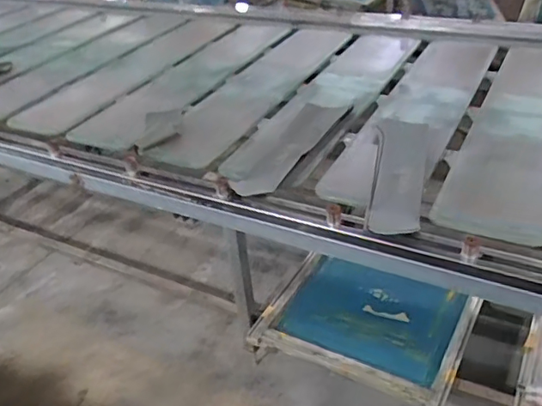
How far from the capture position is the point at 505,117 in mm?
1152

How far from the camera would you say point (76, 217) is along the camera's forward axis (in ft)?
7.401

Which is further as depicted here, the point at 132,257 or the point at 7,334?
the point at 132,257

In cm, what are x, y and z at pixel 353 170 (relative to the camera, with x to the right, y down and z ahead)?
(16.3, -6.4, 105.1)

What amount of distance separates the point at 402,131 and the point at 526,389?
61.7 centimetres

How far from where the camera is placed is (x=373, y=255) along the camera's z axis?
2.887 ft

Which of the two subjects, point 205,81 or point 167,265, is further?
point 167,265

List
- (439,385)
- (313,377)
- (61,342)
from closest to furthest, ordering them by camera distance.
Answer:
(439,385)
(313,377)
(61,342)

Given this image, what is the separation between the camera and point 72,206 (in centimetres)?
228.0

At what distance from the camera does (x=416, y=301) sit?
143.4cm

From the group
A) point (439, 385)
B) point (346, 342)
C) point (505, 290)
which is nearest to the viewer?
point (505, 290)

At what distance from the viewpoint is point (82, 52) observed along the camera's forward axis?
5.744 feet

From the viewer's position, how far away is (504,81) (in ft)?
4.223

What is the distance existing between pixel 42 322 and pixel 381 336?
1160mm

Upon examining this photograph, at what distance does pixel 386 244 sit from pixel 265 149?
427mm

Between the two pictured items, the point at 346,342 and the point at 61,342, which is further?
the point at 61,342

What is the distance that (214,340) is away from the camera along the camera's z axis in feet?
5.651

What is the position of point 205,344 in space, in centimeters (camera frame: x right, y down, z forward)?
(-21.0, 45.6, 170.9)

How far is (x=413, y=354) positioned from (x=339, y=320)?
0.210 m

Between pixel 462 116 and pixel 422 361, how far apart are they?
0.623 metres

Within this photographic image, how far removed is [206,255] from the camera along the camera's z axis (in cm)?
201.4

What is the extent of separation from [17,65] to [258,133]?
1.055m

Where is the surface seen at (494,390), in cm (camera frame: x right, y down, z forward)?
(53.3, 44.8, 125.2)
